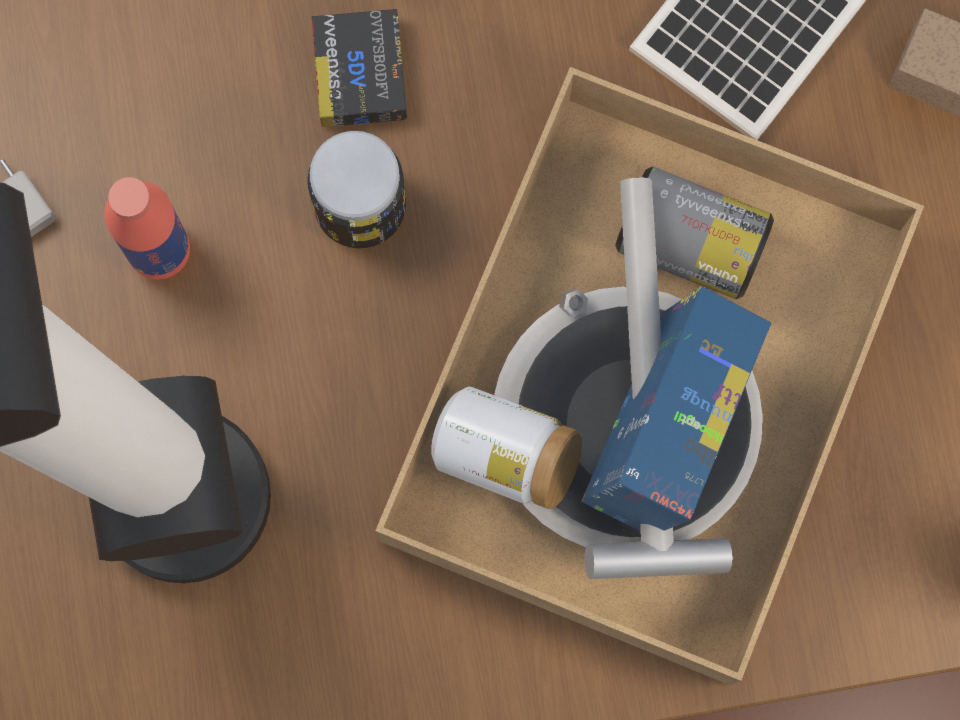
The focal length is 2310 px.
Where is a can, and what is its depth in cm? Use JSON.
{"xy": [705, 234], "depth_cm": 180.7}
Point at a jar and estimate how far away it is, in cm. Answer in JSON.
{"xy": [506, 448], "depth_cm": 175.2}
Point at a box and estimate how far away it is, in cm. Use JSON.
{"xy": [359, 68], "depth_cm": 188.1}
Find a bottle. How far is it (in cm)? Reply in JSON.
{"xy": [146, 228], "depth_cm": 174.7}
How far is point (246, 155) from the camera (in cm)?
189.6
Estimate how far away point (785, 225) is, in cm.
188.4
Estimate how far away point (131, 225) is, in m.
1.74
